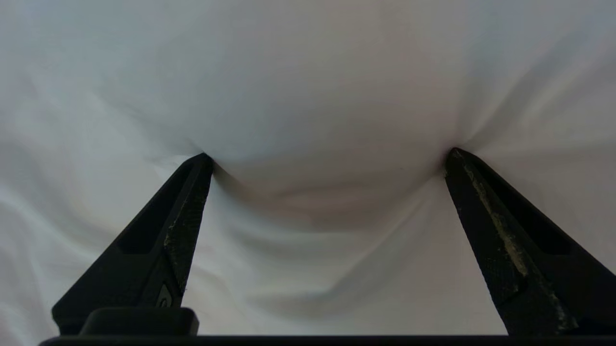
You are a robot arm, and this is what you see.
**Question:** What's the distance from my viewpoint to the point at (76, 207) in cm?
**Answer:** Roughly 20.1 cm

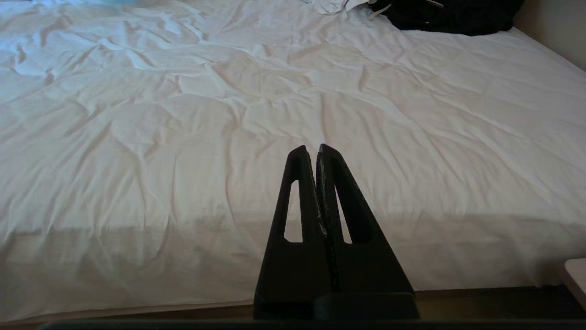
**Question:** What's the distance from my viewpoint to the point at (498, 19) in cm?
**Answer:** Roughly 89.5 cm

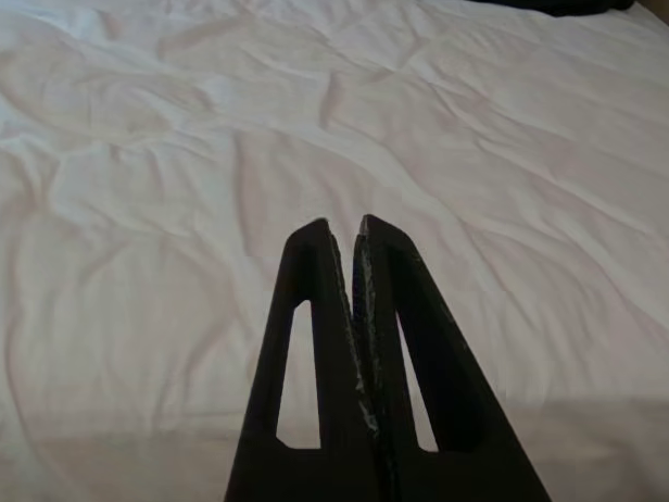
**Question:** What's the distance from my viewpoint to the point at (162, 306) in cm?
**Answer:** Roughly 48.2 cm

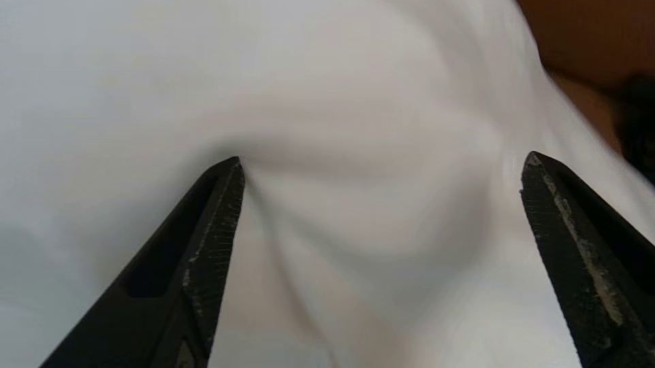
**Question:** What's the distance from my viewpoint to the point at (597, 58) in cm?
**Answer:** Roughly 50.7 cm

